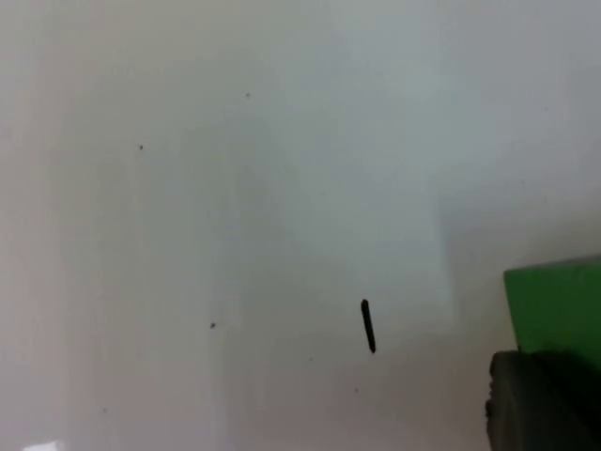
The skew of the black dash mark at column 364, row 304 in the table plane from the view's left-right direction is 81°.
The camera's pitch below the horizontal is 80°.
